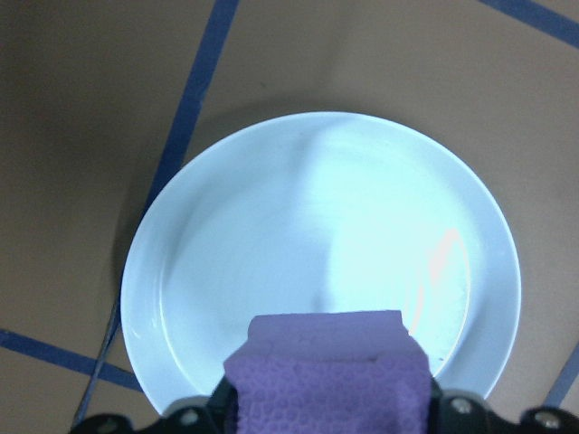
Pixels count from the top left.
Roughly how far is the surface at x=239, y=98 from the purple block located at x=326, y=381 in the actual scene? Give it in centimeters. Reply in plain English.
Straight-line distance, the surface at x=239, y=98 to the purple block located at x=326, y=381: 14.0 cm.
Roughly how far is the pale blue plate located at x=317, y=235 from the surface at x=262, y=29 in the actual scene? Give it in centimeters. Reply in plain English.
Straight-line distance, the pale blue plate located at x=317, y=235 to the surface at x=262, y=29: 10.4 cm.
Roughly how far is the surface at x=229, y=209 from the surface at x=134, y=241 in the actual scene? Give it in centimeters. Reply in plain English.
Straight-line distance, the surface at x=229, y=209 to the surface at x=134, y=241: 4.9 cm.
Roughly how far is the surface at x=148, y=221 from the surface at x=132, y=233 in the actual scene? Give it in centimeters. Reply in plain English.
Straight-line distance, the surface at x=148, y=221 to the surface at x=132, y=233: 1.7 cm.
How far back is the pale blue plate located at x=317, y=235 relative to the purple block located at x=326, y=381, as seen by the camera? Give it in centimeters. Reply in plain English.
Measured from the camera, the pale blue plate located at x=317, y=235 sits behind the purple block located at x=326, y=381 by 9.6 cm.
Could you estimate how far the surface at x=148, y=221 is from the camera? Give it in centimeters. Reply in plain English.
The surface at x=148, y=221 appears at a camera distance of 20.4 cm.
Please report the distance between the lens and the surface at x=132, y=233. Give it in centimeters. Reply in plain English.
From where the picture was taken, the surface at x=132, y=233 is about 21.4 cm away.
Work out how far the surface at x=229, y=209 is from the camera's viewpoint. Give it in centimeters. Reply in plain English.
The camera is separated from the surface at x=229, y=209 by 21.1 cm.
